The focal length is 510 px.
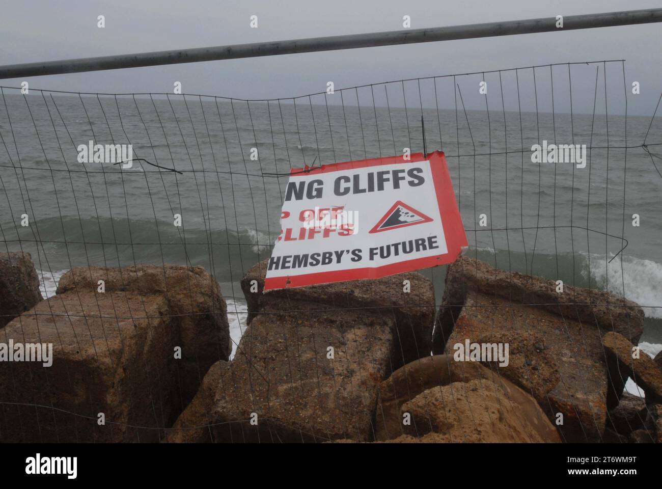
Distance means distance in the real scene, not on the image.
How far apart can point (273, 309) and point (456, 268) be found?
1.81 m

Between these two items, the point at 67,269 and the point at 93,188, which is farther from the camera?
the point at 93,188

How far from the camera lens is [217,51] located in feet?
10.2

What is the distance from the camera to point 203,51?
10.2 feet

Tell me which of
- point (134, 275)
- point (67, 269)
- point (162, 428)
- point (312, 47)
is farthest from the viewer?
point (67, 269)

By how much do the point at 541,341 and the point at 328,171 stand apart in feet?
6.86

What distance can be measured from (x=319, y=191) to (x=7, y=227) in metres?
12.4

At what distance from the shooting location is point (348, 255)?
319cm

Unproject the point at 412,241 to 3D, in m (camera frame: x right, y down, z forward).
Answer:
(0.51, -0.02, 3.17)

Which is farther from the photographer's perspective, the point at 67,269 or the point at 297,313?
the point at 67,269

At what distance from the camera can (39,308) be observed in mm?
3967

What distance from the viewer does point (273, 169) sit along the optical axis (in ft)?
61.6

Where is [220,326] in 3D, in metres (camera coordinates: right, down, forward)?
(-0.99, 0.73, 4.52)

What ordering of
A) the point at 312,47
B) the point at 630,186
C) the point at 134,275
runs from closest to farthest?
the point at 312,47 → the point at 134,275 → the point at 630,186

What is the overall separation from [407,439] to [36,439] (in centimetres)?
264

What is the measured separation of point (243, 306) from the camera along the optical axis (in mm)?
9633

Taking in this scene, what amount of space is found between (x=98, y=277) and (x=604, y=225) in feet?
43.0

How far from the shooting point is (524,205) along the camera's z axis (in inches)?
602

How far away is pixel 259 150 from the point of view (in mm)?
23172

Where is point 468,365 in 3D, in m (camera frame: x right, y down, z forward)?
(0.95, 0.84, 3.48)

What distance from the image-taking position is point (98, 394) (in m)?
3.45

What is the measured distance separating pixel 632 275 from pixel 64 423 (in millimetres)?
11858

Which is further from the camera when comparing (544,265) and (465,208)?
(465,208)
